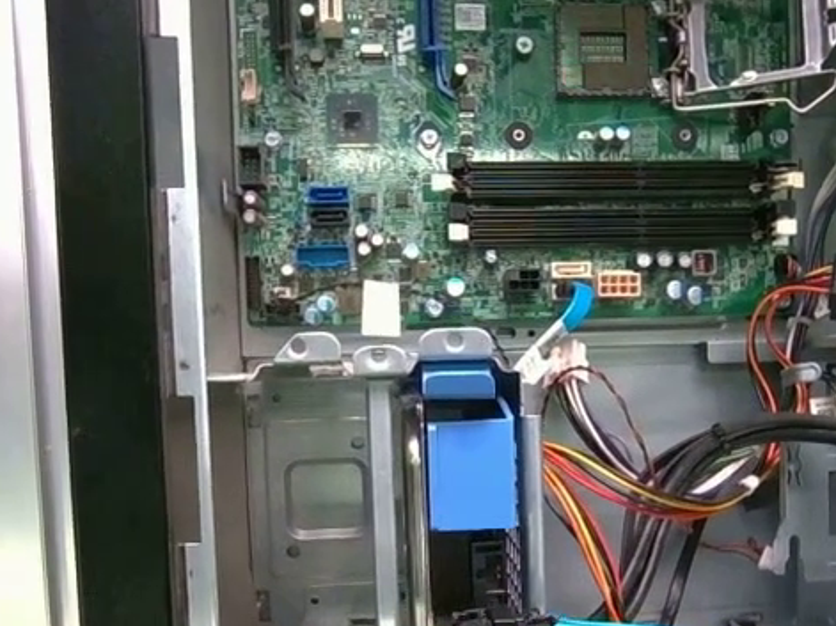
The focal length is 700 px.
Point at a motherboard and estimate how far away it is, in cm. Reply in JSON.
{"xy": [462, 137], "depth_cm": 29.9}
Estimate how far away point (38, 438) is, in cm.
30.9
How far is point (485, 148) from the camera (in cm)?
30.1
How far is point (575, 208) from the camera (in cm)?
30.1
